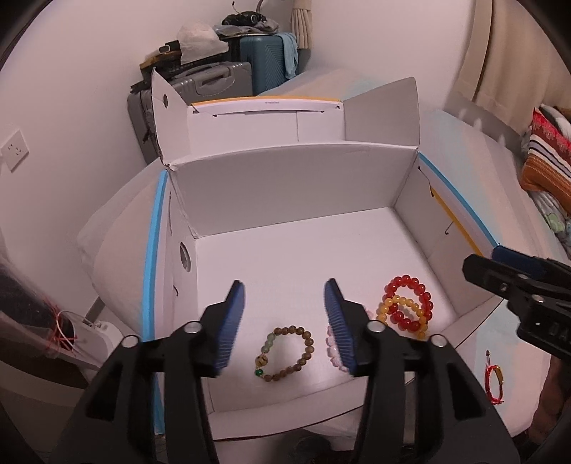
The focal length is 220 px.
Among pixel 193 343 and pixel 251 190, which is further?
pixel 251 190

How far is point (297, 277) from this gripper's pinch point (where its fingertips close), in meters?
0.135

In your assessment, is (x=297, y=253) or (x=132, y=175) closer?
(x=297, y=253)

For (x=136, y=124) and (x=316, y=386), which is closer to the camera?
(x=316, y=386)

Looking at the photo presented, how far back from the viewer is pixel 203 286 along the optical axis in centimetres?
25.0

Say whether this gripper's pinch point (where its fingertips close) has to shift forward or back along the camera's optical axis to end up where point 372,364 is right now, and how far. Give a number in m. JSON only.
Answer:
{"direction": "back", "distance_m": 0.068}

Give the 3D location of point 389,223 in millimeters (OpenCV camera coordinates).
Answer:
(171, -19, 326)

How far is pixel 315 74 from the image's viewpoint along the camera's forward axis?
83.9cm

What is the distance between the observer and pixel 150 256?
13.4 cm

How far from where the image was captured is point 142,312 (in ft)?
0.363

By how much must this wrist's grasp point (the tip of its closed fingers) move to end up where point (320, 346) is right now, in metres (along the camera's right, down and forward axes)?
(0.039, 0.084, 0.080)

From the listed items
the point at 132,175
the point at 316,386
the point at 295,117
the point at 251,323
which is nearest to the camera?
the point at 316,386

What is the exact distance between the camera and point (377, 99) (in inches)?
12.71

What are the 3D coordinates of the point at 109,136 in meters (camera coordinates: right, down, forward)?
(-0.612, -0.347, 0.530)

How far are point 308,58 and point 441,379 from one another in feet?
4.654

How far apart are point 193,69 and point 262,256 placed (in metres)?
0.717

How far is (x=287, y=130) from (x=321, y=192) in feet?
0.735

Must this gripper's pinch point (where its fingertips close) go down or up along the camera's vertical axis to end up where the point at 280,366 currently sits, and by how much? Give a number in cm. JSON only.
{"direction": "down", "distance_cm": 10.0}

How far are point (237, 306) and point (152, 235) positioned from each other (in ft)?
0.306

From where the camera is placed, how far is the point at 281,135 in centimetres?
43.2

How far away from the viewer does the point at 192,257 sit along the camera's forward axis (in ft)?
0.840

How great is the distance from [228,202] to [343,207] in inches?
6.67

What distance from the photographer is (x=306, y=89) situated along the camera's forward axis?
68.4 cm

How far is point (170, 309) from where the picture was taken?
0.143 m

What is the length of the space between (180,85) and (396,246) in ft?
2.211

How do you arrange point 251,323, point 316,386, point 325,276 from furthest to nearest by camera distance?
point 325,276 > point 251,323 > point 316,386

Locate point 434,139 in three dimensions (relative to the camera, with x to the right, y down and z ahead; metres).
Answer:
(0.591, -0.375, 0.652)
